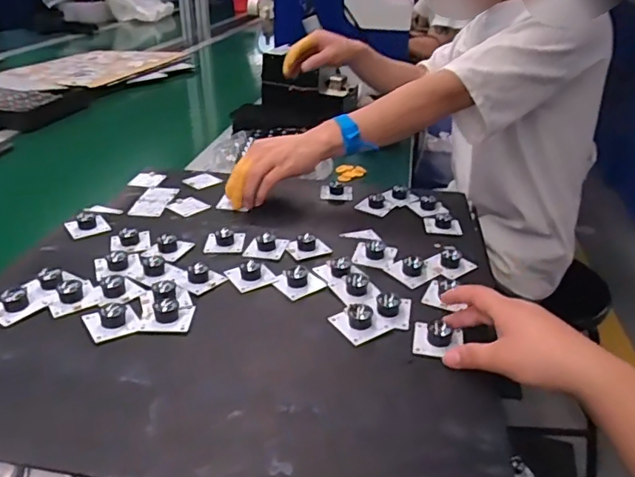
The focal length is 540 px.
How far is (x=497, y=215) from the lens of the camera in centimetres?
100.7

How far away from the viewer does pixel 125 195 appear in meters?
0.746

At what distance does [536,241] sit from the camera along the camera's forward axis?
39.35 inches

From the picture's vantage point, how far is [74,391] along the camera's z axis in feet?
1.322

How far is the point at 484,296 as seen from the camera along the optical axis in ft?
1.467

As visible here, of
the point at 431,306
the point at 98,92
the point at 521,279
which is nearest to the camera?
the point at 431,306

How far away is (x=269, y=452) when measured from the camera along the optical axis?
362mm

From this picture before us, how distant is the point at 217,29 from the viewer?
7.135 ft

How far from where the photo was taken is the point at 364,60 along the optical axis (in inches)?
39.72

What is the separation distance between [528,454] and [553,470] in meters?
0.049

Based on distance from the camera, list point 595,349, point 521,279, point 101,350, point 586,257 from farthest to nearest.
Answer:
1. point 586,257
2. point 521,279
3. point 101,350
4. point 595,349

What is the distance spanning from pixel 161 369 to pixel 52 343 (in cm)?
10.4

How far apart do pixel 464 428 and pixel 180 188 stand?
0.533m

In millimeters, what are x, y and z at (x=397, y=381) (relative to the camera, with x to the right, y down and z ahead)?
(64, 114, 434)

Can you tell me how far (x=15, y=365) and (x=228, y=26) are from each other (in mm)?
1999

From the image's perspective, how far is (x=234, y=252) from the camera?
0.599 metres

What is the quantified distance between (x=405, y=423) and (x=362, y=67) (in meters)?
0.782

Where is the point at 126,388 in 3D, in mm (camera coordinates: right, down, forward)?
(-143, 113, 408)

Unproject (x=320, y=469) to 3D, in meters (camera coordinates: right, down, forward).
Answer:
(0.002, 0.151, 0.353)

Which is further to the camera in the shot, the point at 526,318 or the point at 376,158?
the point at 376,158

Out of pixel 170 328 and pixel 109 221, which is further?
pixel 109 221

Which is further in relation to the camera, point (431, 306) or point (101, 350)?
point (431, 306)

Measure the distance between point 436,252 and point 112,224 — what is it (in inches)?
15.01
